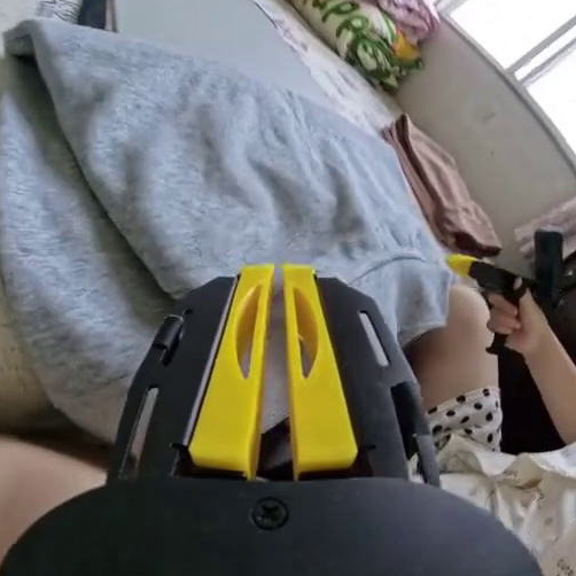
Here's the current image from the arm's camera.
Pixel <390, 86> is at a depth of 2.26 m.
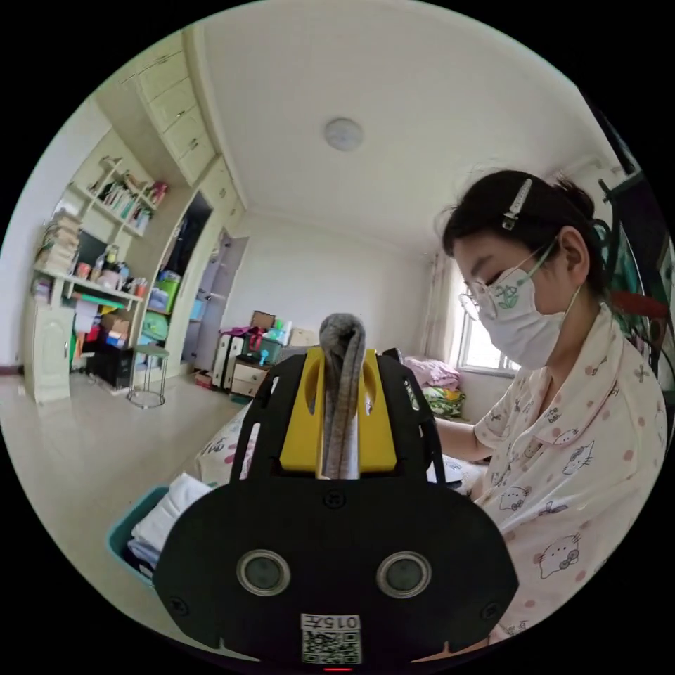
Pixel <400, 292> is at a depth of 4.54 m.
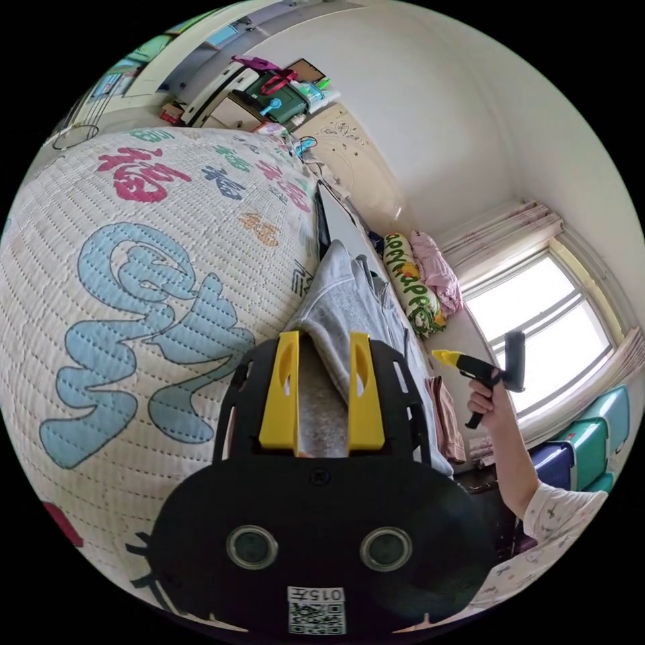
Pixel <418, 197> is at a depth of 2.49 m.
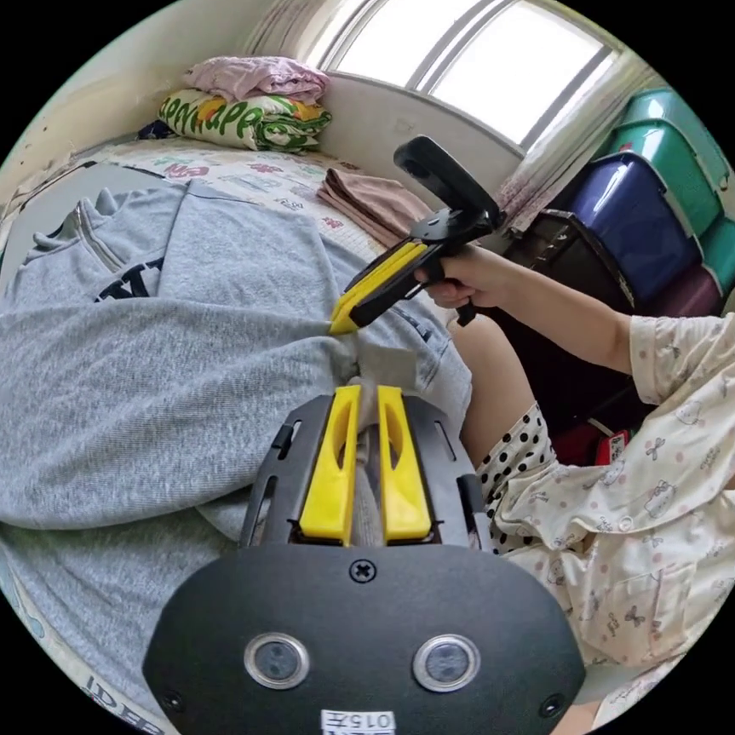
Pixel <165, 444> is at a depth of 0.18 m.
